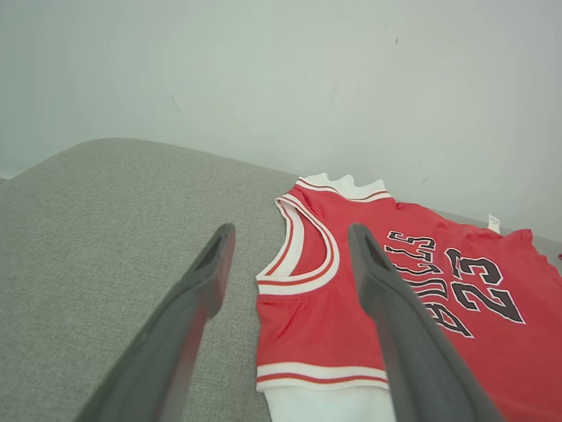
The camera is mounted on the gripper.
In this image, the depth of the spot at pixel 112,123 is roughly 0.591 metres.
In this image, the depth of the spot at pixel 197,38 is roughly 0.505 metres.
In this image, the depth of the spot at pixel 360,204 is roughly 0.395 metres.
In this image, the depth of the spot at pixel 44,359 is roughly 0.171 metres.
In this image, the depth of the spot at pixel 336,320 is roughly 0.225 metres.
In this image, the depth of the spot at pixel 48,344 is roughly 0.177 metres.
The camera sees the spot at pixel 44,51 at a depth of 0.524 metres.
